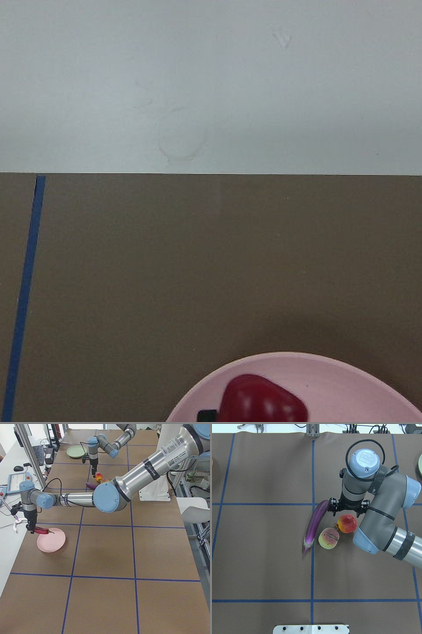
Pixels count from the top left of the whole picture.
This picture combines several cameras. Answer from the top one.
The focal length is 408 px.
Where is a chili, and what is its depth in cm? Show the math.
Pixel: (259, 400)
Edge pixels: (222, 398), (296, 398)
Size in pixels = 296 - 222 = 74 px
Physical size ~ 4.8 cm
Distance = focal length * physical size / size in pixels = 408 * 4.8 / 74 = 26.5 cm
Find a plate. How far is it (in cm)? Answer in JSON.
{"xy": [350, 388], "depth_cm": 25.8}
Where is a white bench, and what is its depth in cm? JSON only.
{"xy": [218, 79], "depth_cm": 44.7}
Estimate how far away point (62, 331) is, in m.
0.343
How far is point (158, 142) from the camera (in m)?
0.455
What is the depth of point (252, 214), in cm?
31.0
